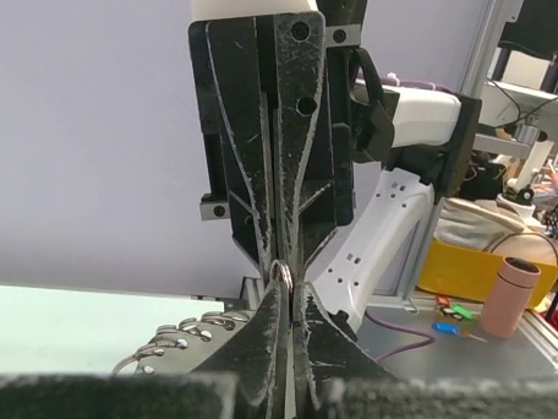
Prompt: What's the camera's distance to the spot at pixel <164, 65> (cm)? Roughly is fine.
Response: Looks like 70 centimeters.

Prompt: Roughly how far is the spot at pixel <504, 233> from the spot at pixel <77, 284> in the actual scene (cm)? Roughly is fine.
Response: Around 77 centimeters, point to point.

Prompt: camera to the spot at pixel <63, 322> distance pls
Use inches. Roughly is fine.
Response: Approximately 26 inches.

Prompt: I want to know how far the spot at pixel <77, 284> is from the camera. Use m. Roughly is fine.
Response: I'd say 0.81 meters.

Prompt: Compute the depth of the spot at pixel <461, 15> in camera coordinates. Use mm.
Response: 737 millimeters from the camera.

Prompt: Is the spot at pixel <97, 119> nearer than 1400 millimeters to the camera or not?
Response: yes

